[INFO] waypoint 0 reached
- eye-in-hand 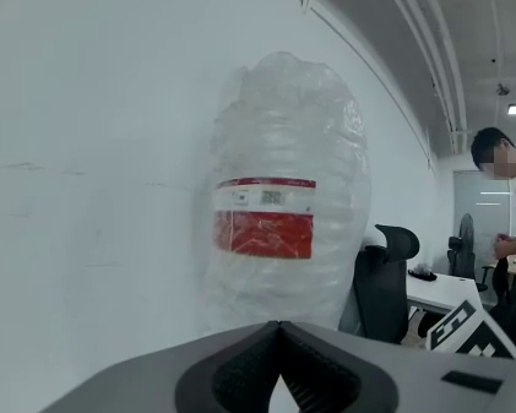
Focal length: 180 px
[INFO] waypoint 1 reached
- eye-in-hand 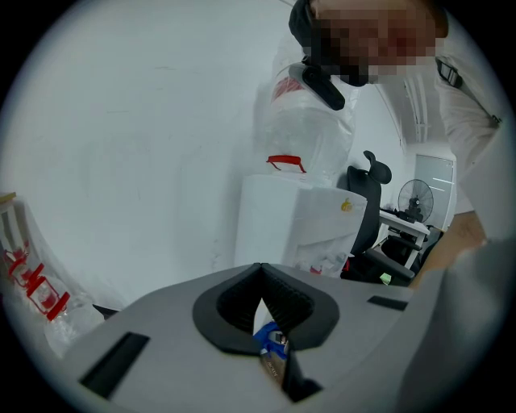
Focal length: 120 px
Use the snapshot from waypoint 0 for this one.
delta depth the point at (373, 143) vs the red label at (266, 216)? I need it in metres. Approx. 0.594 m.
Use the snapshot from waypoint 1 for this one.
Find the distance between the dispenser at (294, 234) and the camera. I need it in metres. Approx. 0.173 m.
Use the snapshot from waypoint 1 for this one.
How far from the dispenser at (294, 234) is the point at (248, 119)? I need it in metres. Approx. 0.357 m.
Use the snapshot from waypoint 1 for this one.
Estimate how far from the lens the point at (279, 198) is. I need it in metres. Approx. 0.196 m.
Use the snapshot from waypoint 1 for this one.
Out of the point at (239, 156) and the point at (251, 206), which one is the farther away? The point at (239, 156).
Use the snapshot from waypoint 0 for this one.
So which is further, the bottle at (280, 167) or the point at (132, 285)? The point at (132, 285).
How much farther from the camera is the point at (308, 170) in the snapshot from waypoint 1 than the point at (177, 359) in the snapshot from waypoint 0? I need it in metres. 0.196 m.
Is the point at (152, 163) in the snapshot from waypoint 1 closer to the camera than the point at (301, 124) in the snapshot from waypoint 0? No.
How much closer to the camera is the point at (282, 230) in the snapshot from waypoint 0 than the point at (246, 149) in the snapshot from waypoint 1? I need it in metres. 0.163 m.
